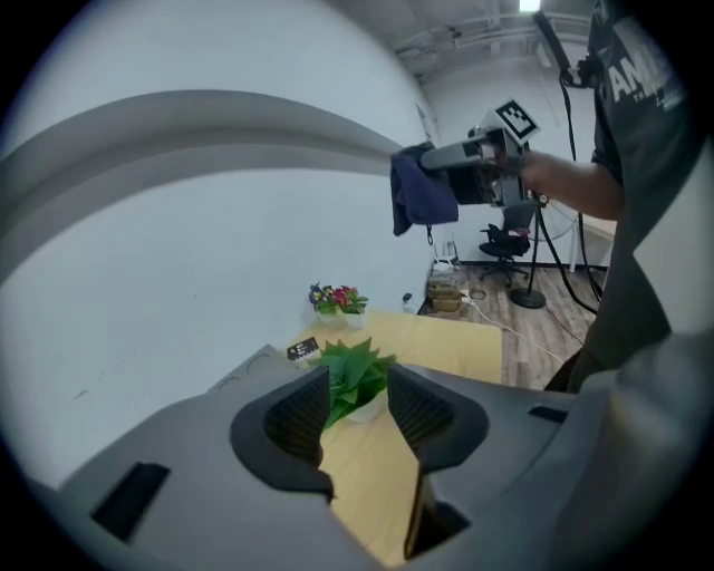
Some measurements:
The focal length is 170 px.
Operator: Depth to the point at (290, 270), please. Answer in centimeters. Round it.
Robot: 56 centimeters
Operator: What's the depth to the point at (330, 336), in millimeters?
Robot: 568 millimeters
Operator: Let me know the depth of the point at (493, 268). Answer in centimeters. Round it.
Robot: 196 centimeters
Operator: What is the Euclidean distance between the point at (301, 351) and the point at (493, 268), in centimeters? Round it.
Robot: 258 centimeters
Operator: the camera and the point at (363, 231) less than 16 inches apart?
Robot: no
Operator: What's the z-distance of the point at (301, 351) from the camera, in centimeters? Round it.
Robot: 51 centimeters
